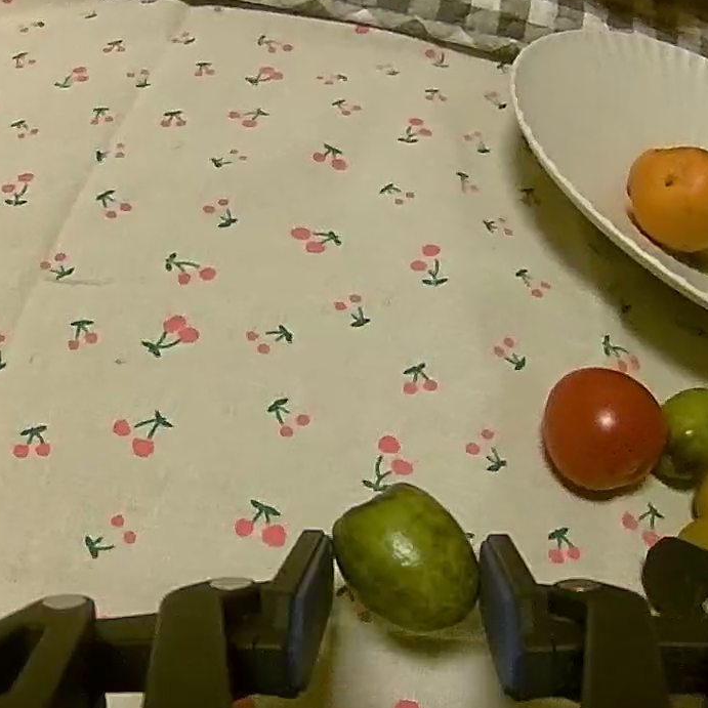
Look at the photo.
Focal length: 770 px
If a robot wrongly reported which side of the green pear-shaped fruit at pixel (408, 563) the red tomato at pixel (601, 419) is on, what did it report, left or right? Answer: Left
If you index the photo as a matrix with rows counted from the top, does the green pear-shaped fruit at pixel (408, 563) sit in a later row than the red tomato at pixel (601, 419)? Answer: Yes
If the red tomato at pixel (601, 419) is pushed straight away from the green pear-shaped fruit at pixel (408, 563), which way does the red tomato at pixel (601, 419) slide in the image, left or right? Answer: Right
